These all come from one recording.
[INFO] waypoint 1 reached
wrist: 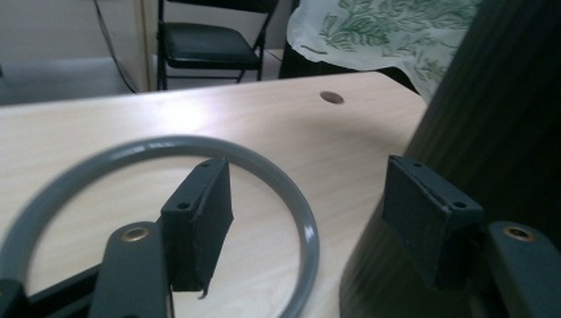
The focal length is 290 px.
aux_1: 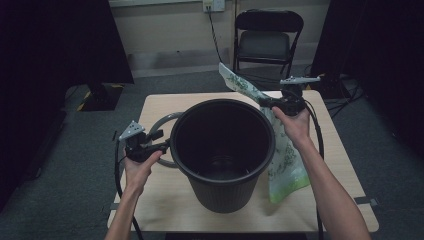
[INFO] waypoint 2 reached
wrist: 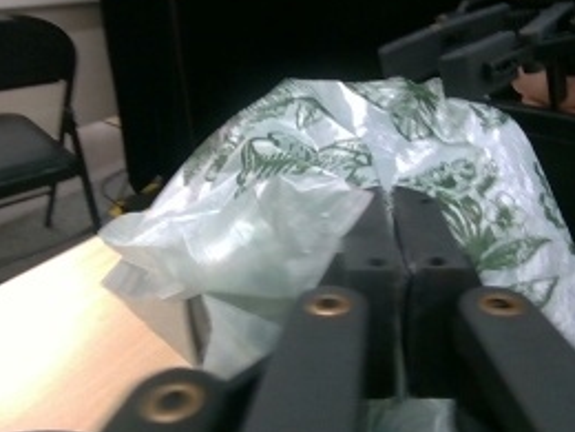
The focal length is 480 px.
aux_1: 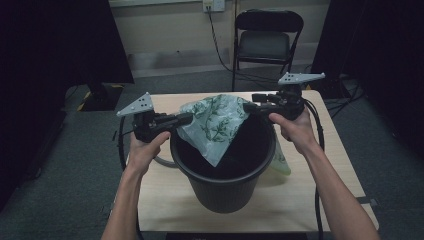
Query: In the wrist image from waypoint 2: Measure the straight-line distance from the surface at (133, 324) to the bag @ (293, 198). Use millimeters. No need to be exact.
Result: 391
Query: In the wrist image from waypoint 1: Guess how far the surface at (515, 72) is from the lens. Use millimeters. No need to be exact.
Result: 105
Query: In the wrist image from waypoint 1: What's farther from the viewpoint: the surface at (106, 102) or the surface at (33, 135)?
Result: surface at (106, 102)
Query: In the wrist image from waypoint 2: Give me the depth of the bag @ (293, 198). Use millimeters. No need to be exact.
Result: 119
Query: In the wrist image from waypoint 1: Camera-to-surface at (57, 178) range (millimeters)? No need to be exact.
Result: 272
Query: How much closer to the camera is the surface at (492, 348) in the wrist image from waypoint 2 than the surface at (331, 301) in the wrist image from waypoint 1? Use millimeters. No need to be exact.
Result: 191
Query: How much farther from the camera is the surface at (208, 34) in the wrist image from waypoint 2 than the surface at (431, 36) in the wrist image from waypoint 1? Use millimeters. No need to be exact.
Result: 1315
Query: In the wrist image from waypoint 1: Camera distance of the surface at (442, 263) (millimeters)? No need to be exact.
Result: 70
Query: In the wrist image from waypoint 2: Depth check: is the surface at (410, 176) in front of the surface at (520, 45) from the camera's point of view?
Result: yes
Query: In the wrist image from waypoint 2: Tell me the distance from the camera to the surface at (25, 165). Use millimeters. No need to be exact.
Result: 1200
